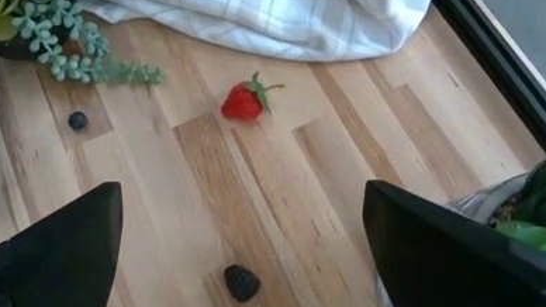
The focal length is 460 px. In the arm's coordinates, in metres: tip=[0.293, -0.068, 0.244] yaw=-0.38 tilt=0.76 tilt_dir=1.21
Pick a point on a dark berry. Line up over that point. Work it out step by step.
Dark berry: pixel (239, 282)
Spot straight below the gripper: (228, 279)
Error right in the image ≈ 0.009 m
Error up in the image ≈ -0.003 m
Image right, in the arm's axes = (cos(yaw), sin(yaw)) = (cos(-0.38), sin(-0.38)) = (0.929, -0.371)
Image up, in the arm's axes = (-sin(yaw), cos(yaw)) = (0.371, 0.929)
Move = error right × image right + error up × image up = 0.009 × (0.929, -0.371) + (-0.003) × (0.371, 0.929) = (0.007, -0.006) m
Target = tip + move = (0.293, -0.068) + (0.007, -0.006) = (0.300, -0.074) m
Distance to move = √(0.007² + (-0.006)²) = 0.009 m
Lined up to begin with (within 0.02 m)? 0.009 < 0.02, so yes
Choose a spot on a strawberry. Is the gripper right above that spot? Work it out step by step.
Strawberry: pixel (241, 100)
Spot straight below the gripper: (228, 279)
Error right in the image ≈ 0.012 m
Error up in the image ≈ 0.136 m
Image right, in the arm's axes = (cos(yaw), sin(yaw)) = (cos(-0.38), sin(-0.38)) = (0.929, -0.371)
Image up, in the arm's axes = (-sin(yaw), cos(yaw)) = (0.371, 0.929)
Move = error right × image right + error up × image up = 0.012 × (0.929, -0.371) + 0.136 × (0.371, 0.929) = (0.062, 0.122) m
Target = tip + move = (0.293, -0.068) + (0.062, 0.122) = (0.355, 0.054) m
Distance to move = √(0.062² + 0.122²) = 0.137 m
Lined up (within 0.02 m)? 0.137 ≥ 0.02, so no
